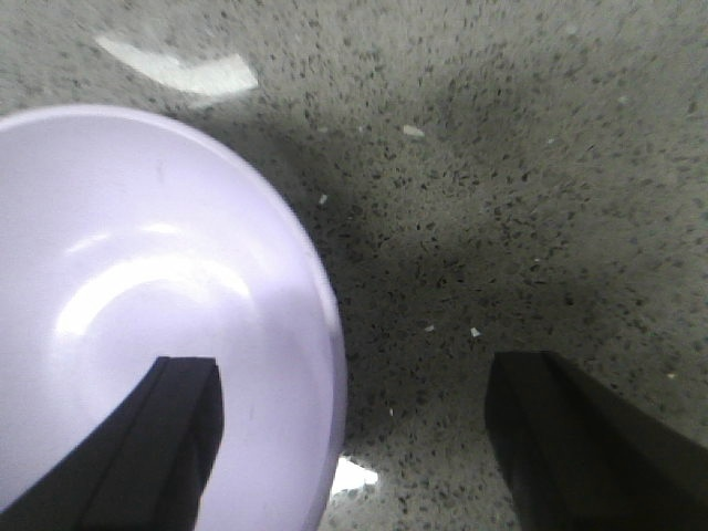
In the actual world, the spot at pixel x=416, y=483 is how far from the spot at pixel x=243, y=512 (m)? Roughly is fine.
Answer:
It's about 0.05 m.
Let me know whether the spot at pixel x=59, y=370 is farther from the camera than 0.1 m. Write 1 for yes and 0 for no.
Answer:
1
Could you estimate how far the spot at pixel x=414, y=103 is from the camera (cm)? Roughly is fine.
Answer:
Its depth is about 19 cm.
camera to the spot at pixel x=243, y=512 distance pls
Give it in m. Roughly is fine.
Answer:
I'd say 0.15 m.
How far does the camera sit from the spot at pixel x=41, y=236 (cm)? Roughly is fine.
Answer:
Depth: 16 cm.
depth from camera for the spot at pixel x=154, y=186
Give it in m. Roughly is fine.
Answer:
0.16 m.
